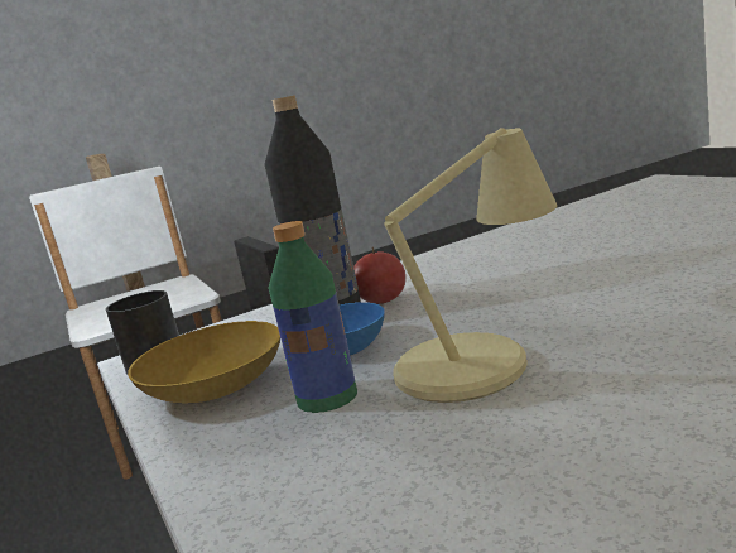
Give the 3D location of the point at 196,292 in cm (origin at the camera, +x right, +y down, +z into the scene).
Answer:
(-54.6, 5.0, 215.9)

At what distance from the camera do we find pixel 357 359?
81.0 cm

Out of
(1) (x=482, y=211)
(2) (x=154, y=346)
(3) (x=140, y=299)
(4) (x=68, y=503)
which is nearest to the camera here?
(1) (x=482, y=211)

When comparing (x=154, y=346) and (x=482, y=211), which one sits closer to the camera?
(x=482, y=211)

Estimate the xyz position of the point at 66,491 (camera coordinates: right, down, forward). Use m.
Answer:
(-0.906, 0.647, 2.038)

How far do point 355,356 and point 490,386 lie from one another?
213 millimetres

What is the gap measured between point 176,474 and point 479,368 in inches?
12.18

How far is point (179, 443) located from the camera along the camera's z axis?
690 millimetres

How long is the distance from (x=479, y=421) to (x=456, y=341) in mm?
151

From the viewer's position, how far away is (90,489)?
2.025 metres

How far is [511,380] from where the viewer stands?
0.666 meters

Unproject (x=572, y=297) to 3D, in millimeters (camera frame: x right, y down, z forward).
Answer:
(262, 27, 868)

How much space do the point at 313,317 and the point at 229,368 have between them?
232 millimetres

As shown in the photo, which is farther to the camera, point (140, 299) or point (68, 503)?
point (68, 503)

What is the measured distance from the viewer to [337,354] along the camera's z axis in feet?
2.260

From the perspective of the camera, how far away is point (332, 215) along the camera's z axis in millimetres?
889

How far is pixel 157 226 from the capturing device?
2.334m

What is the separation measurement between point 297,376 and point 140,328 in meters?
0.288

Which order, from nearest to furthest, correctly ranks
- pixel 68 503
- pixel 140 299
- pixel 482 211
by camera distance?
pixel 482 211, pixel 140 299, pixel 68 503

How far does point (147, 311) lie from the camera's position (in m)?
0.875

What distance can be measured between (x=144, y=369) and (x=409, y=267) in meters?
0.375

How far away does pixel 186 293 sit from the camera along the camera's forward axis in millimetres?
2169
